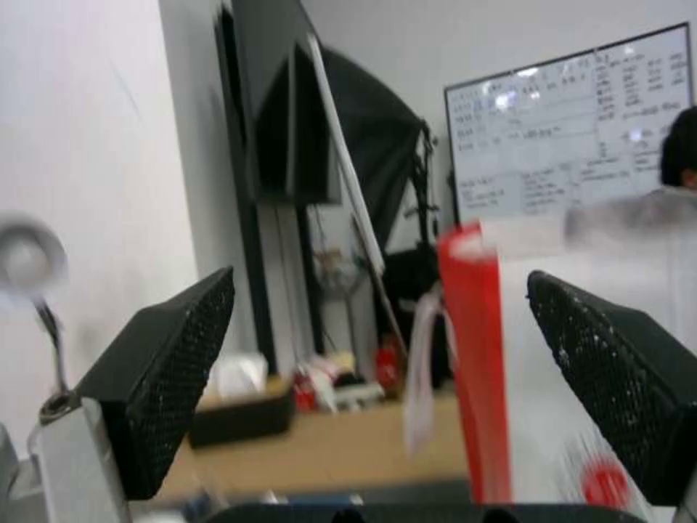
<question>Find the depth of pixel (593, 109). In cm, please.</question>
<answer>Somewhere near 222.1 centimeters.</answer>
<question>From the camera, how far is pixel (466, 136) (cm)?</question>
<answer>Roughly 236.4 centimeters from the viewpoint.</answer>
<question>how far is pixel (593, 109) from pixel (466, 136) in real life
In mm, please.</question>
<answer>It's about 787 millimeters.</answer>
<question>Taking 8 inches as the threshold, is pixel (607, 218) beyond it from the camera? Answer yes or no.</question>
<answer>yes</answer>
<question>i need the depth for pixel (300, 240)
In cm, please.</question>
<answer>That's 145.4 centimeters.</answer>
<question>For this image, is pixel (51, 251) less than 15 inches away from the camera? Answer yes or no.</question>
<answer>no</answer>
